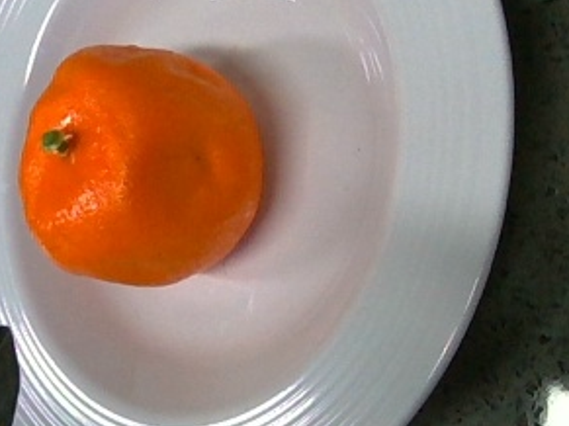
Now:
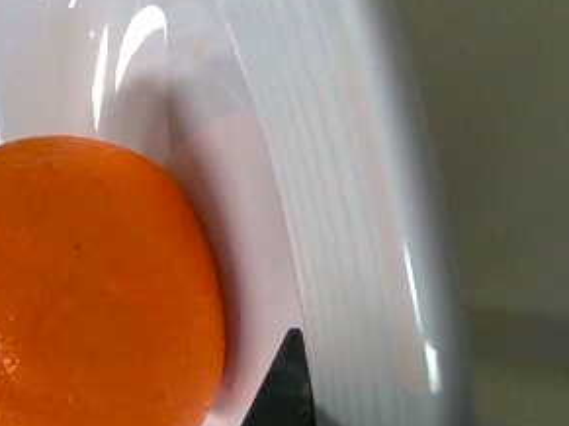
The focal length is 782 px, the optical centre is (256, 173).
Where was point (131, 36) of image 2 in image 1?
out of view
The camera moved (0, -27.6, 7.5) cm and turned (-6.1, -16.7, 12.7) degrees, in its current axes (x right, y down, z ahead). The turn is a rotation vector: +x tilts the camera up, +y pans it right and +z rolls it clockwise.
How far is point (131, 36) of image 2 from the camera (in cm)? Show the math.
In image 1: out of view, so can't triangulate
Depth by eye ≈ 17.1 cm
